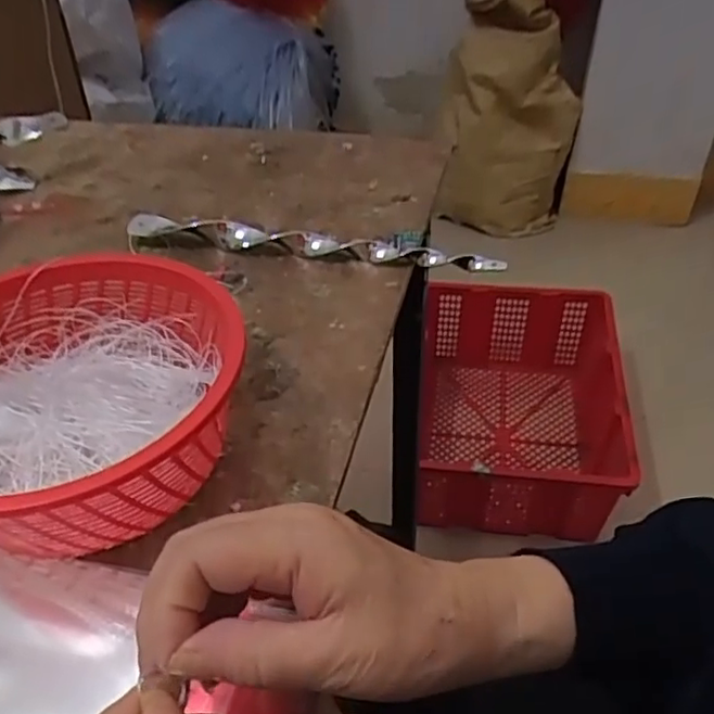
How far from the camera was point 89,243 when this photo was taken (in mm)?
582

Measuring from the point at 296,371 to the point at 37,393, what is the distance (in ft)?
0.490

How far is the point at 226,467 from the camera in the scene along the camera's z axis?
381 millimetres

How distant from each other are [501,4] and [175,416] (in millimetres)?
1648

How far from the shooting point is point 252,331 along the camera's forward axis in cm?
47.7

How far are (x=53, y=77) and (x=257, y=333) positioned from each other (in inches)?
33.62

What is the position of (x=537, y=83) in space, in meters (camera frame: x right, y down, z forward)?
(0.444, -0.666, 1.855)

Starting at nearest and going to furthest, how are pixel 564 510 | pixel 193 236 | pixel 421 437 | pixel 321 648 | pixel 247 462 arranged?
1. pixel 321 648
2. pixel 247 462
3. pixel 193 236
4. pixel 564 510
5. pixel 421 437

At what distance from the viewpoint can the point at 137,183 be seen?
65.0 centimetres

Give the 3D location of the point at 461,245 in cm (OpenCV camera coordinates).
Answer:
(28.4, -29.6, 198.4)

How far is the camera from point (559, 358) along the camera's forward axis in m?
1.516

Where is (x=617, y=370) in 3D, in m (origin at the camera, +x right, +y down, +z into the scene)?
(0.459, 0.027, 1.261)

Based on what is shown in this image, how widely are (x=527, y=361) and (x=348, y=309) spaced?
1.088 m

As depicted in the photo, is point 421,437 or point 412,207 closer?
point 412,207

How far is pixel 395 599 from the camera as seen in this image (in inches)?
9.05

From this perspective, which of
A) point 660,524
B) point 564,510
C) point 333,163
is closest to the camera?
point 660,524

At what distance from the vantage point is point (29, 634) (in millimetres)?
293

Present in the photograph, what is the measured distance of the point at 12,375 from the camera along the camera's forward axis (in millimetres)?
386

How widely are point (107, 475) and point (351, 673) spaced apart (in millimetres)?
126

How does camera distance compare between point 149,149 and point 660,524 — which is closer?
point 660,524

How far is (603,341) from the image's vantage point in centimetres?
130.9

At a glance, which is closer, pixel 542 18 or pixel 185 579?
pixel 185 579

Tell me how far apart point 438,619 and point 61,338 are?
29.2 cm
